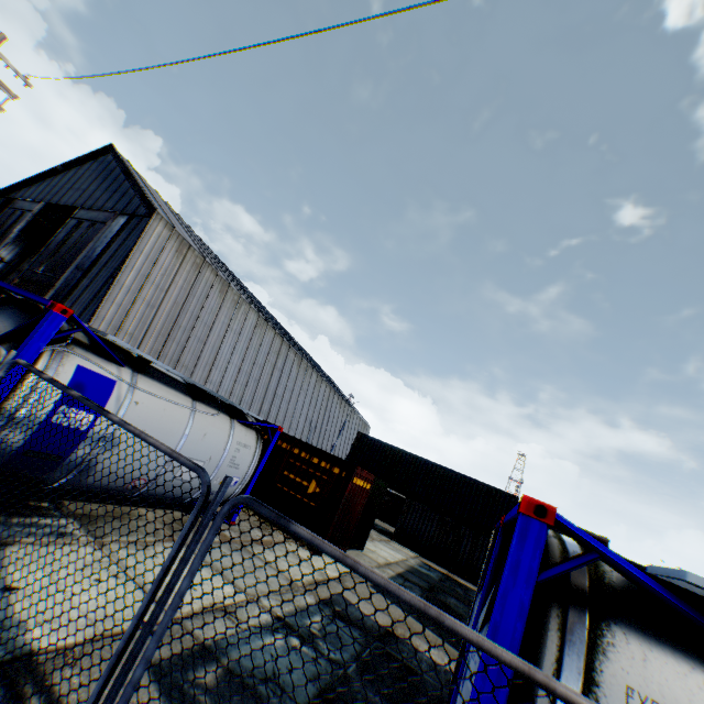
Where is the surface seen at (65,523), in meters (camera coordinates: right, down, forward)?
(-4.72, 2.82, 5.80)

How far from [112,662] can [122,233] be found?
2479cm

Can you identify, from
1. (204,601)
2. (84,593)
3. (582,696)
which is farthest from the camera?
(204,601)

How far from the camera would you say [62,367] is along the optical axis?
549 cm

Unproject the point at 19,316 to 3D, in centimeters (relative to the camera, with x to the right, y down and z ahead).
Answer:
(-537, -58, 568)

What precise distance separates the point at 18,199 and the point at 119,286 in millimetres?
20444

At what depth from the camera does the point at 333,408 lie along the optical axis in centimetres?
4631

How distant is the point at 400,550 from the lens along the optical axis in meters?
21.4

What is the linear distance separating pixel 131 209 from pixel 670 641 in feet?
92.8

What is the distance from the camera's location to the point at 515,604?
2.38 m

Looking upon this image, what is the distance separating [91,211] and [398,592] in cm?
3032

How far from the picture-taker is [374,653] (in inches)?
253

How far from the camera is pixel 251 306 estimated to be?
96.2 feet

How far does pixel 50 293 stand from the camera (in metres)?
20.7

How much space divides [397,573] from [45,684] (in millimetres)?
13637

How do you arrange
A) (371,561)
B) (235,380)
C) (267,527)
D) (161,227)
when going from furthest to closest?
(235,380) > (161,227) > (371,561) > (267,527)

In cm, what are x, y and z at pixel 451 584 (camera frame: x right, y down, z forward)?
(506, 1182, 1789)

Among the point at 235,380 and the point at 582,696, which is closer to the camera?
the point at 582,696

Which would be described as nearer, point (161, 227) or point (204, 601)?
point (204, 601)

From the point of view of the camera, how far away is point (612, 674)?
7.20 ft

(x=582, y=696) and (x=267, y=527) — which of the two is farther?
(x=267, y=527)

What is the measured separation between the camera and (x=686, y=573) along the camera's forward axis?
2.30 m

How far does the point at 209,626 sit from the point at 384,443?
76.1 ft
